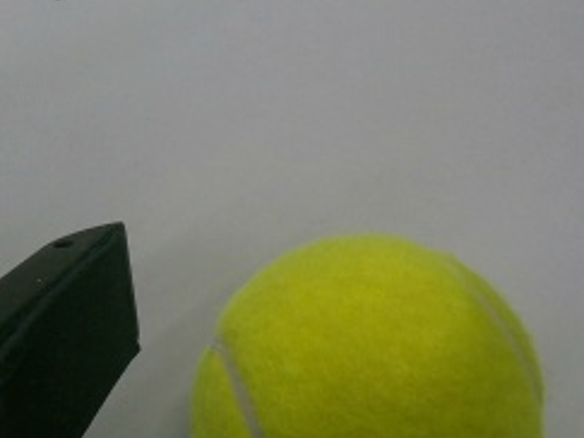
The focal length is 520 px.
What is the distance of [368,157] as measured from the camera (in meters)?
0.172

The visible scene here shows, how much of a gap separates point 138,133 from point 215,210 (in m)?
0.034

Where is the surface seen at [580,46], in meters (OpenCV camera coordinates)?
(0.125, -0.074, 0.219)

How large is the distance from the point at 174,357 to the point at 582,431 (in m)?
0.117

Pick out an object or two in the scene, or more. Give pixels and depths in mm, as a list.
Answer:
- tennis ball (371, 383): 75 mm

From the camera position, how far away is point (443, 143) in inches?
7.11

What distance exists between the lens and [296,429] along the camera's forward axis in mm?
77

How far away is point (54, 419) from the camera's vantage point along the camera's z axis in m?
0.071

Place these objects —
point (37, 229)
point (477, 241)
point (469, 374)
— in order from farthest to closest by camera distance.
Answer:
point (477, 241)
point (37, 229)
point (469, 374)

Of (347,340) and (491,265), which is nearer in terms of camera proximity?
(347,340)

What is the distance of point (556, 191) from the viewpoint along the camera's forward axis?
18.1cm

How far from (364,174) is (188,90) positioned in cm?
6.2

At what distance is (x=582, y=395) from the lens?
0.483 feet

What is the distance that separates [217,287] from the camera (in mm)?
143

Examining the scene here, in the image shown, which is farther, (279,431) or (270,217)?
(270,217)

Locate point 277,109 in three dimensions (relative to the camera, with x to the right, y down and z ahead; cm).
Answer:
(-0.4, -3.6, 17.4)

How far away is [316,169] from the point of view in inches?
6.54

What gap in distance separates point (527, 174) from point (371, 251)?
0.116 m
